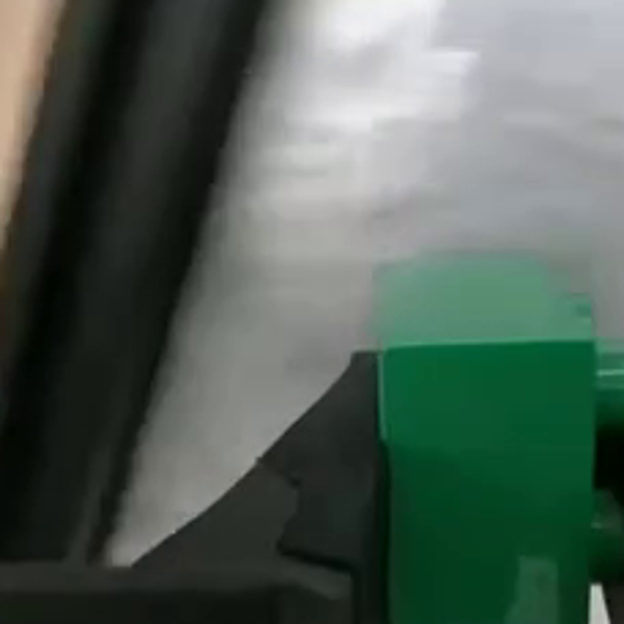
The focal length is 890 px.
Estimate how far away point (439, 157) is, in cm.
12.0
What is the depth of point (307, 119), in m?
0.122
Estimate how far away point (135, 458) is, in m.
0.136
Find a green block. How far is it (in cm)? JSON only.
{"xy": [488, 450], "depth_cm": 8.0}
